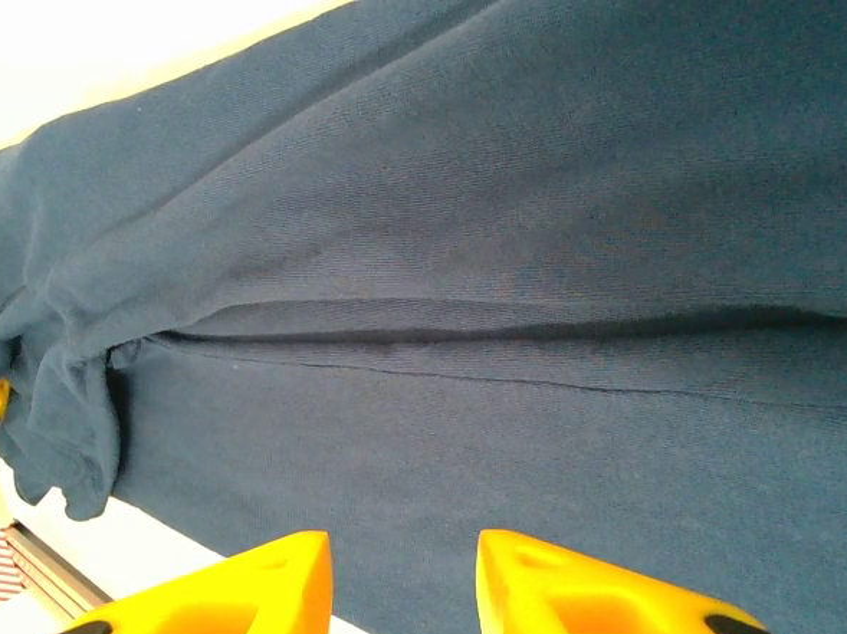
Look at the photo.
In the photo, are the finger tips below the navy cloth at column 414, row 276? Yes.
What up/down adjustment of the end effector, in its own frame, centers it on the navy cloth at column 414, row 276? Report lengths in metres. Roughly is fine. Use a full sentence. The up/down move of the end effector in its own frame that lines it up with the navy cloth at column 414, row 276 is 0.02m up.
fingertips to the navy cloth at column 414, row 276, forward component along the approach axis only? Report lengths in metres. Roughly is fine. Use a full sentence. The forward distance from the fingertips along the approach axis to the navy cloth at column 414, row 276 is 0.08m.
